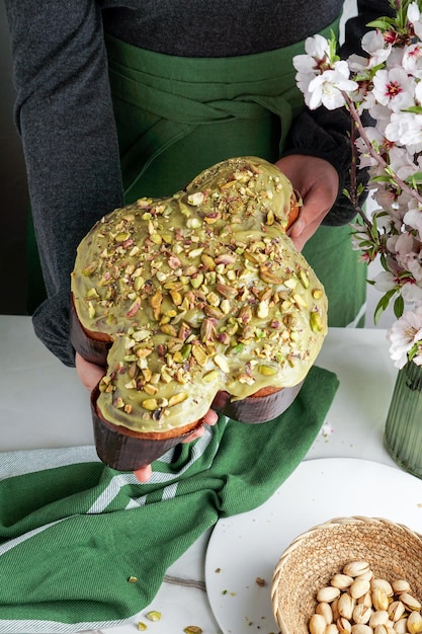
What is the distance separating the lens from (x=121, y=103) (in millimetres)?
1033

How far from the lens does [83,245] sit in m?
0.69

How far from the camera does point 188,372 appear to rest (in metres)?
0.59

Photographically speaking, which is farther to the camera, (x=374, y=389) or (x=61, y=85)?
(x=374, y=389)

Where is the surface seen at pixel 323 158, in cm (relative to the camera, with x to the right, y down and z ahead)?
(14, -19, 92)

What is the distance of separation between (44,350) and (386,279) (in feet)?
1.83

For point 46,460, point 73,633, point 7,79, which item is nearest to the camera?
point 73,633

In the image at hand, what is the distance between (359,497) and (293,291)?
39 cm

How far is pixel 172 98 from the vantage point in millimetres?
995

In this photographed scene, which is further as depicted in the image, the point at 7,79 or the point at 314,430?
the point at 7,79

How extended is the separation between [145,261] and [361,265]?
743 mm

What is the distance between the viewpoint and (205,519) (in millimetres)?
865

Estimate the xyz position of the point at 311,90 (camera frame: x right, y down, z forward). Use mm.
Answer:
(81, -184, 613)

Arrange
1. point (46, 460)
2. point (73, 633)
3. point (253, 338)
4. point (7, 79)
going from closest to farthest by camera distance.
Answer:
point (253, 338) → point (73, 633) → point (46, 460) → point (7, 79)

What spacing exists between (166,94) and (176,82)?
22mm

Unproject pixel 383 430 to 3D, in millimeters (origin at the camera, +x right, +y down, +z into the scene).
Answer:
(227, 150, 997)

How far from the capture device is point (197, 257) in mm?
636

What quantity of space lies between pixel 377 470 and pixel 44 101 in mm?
594

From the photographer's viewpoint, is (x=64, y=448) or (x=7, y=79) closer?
(x=64, y=448)

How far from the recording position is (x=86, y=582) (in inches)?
31.9

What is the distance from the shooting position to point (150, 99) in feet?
3.30

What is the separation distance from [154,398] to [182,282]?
0.10 meters

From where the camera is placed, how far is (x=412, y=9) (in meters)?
0.60
